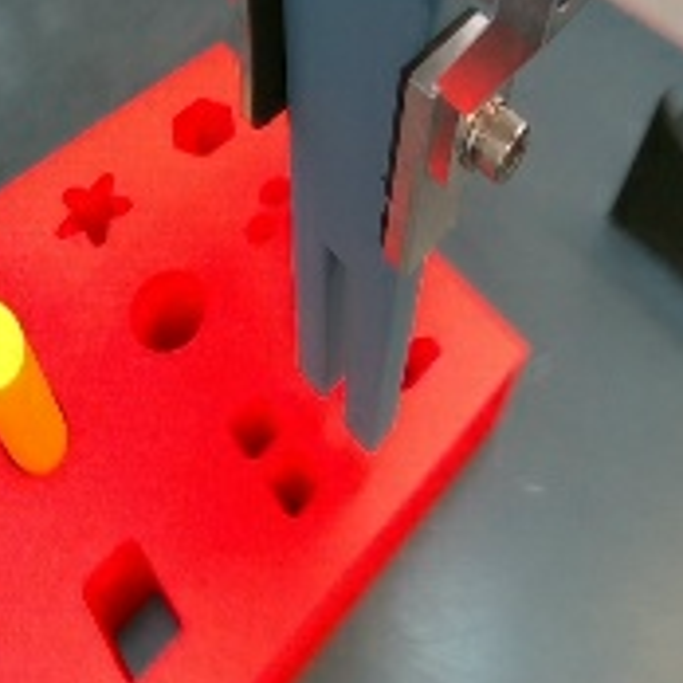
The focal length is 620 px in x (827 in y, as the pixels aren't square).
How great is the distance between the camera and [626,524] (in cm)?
30.8

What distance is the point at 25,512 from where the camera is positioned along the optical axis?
0.238m

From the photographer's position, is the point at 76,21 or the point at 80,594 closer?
the point at 80,594

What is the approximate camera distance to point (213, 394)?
265mm

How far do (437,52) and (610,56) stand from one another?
416 millimetres

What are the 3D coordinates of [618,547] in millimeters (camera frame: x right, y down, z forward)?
(130, 72, 302)

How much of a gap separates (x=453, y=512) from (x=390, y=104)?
0.200m

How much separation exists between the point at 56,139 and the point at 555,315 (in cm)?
30.1

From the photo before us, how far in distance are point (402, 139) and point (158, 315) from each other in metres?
0.213

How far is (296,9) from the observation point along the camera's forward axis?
5.34 inches

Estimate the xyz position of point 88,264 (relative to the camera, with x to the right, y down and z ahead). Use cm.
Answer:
(-12.3, -2.8, 29.1)

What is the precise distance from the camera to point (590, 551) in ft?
0.985

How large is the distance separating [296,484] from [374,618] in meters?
0.058

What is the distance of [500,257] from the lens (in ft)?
1.226

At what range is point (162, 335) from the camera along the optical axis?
31.4 centimetres

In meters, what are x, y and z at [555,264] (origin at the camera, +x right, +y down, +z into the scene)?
(0.127, -0.035, 0.374)

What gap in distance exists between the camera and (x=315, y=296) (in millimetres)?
205

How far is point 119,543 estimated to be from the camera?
0.773 feet

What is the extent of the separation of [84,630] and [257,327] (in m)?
0.116

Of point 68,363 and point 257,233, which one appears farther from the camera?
point 257,233

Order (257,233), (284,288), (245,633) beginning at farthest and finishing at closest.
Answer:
(257,233) > (284,288) > (245,633)

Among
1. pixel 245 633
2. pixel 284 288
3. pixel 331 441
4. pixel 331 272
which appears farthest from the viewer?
pixel 284 288

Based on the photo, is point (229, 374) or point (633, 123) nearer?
point (229, 374)
